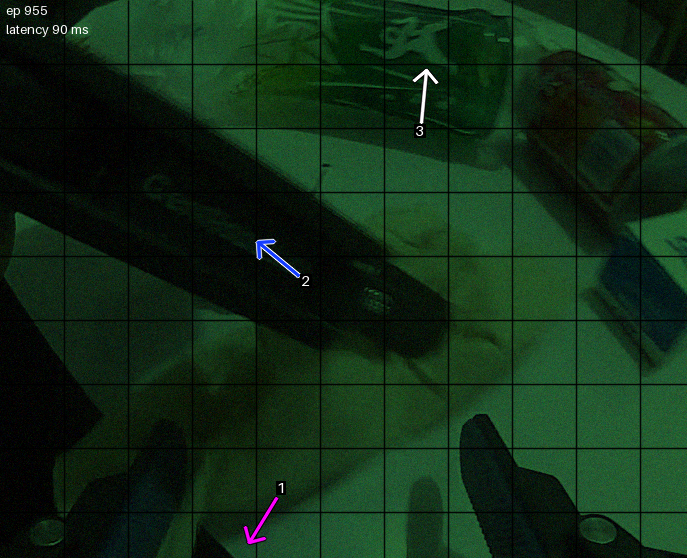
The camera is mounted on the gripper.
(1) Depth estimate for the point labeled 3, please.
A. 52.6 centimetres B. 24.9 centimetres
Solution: B. 24.9 centimetres
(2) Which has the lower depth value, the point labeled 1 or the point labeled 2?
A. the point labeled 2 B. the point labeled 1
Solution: A. the point labeled 2
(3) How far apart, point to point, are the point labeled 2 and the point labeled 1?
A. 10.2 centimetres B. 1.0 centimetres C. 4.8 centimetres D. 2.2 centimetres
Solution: A. 10.2 centimetres
